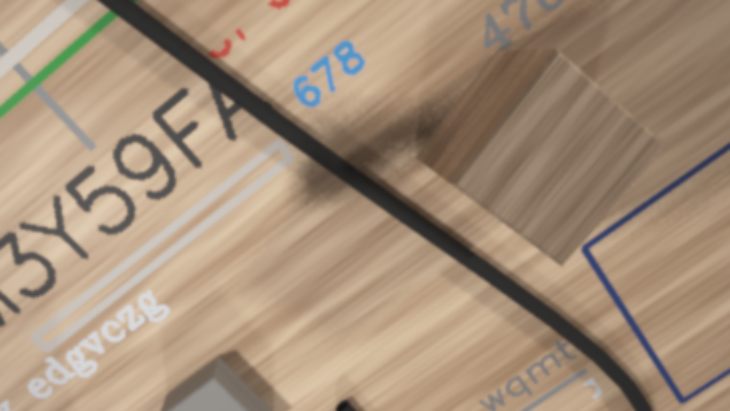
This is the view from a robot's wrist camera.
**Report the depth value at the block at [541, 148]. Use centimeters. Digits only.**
15.1

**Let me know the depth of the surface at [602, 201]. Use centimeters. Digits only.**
15.8

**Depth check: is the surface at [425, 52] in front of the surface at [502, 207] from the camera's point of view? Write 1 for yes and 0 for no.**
0

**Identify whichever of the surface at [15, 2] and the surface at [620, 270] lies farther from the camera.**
surface at [620, 270]

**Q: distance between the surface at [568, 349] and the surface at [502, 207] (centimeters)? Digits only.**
10.2

